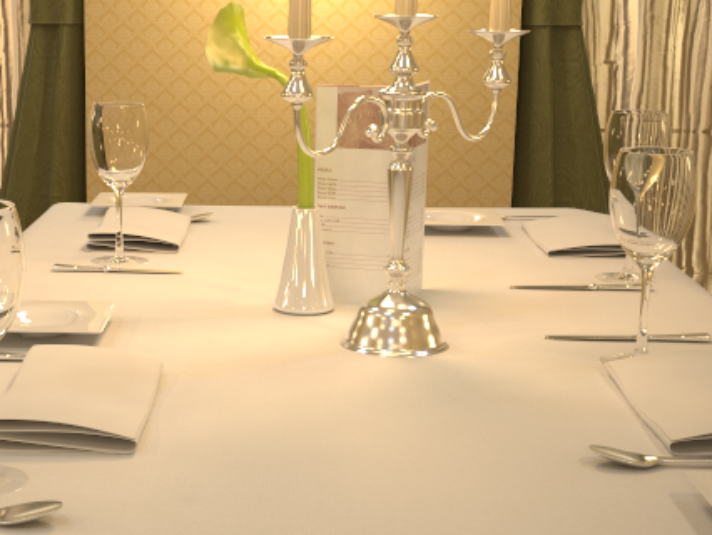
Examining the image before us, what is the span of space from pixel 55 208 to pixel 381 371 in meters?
1.20

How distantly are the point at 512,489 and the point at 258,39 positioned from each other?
265 centimetres

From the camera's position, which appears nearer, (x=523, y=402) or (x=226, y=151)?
(x=523, y=402)

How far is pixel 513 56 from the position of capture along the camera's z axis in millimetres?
3763

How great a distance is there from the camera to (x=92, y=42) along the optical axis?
371 centimetres

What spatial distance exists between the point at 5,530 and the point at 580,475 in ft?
1.58

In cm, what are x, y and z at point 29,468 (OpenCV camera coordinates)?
(-27, 17, 122)

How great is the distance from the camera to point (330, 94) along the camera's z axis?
1.86 meters

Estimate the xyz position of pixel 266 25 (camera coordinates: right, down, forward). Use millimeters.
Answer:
(-225, -602, 3722)

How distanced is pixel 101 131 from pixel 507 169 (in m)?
1.89

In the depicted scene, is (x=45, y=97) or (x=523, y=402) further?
(x=45, y=97)

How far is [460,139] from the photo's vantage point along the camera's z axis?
3796 mm

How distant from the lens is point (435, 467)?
1.26 m

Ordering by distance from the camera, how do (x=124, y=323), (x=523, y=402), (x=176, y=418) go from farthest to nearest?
(x=124, y=323) > (x=523, y=402) > (x=176, y=418)

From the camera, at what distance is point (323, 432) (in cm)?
135

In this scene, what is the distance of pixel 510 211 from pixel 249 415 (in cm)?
137

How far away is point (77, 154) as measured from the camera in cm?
381

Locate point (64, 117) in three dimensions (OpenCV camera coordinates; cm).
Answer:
(-75, -39, 377)

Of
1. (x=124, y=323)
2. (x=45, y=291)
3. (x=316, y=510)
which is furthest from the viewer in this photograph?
(x=45, y=291)

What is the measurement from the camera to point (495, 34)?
172 cm

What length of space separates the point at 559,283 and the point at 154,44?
1.92m

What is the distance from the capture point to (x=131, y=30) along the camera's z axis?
371cm

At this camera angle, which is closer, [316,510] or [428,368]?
[316,510]
